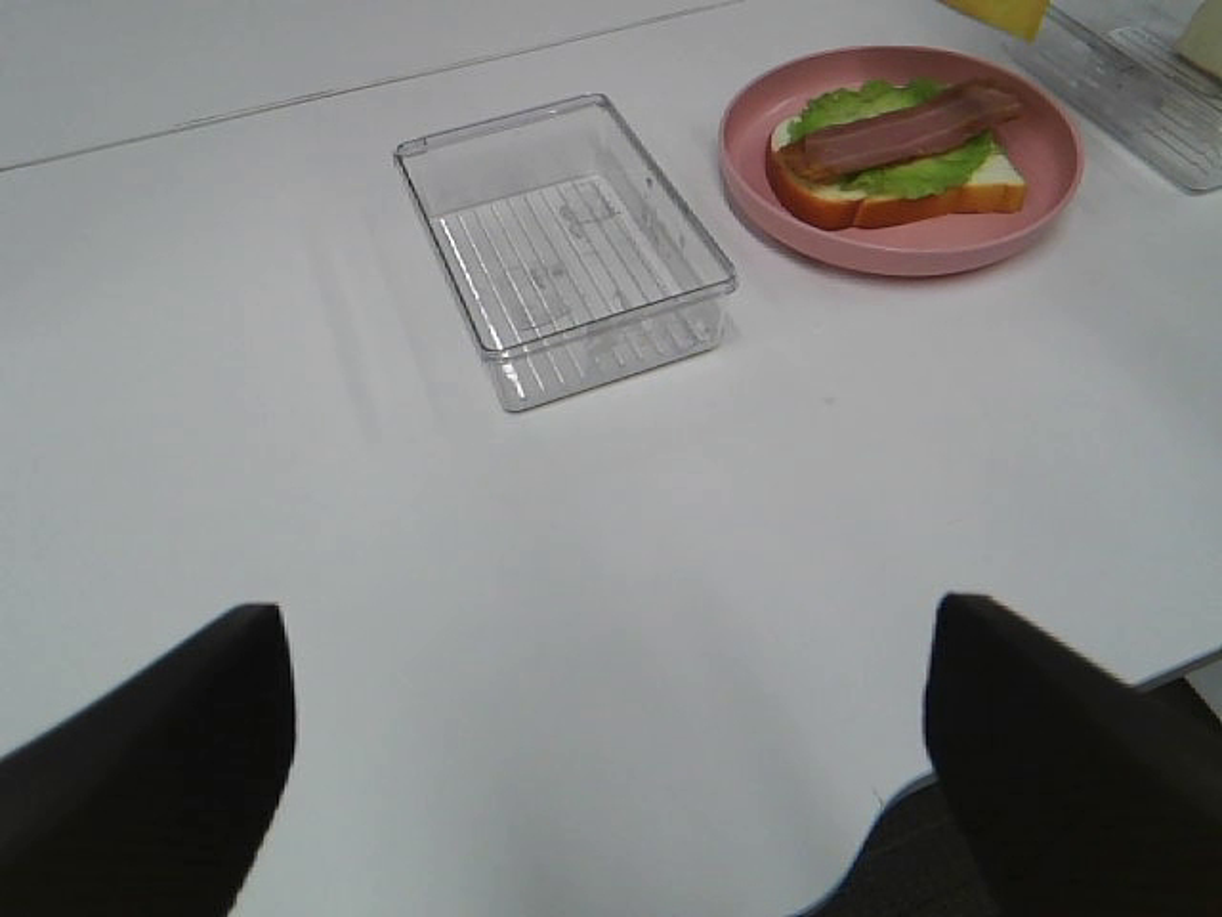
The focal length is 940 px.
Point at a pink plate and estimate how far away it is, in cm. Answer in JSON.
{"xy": [1041, 142], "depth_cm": 57.0}
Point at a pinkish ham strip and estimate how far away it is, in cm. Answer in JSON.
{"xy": [927, 128], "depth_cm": 55.6}
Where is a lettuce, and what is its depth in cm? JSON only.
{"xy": [927, 176], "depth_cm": 54.3}
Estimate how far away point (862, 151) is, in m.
0.546
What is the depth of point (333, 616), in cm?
40.4
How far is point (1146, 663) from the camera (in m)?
0.375
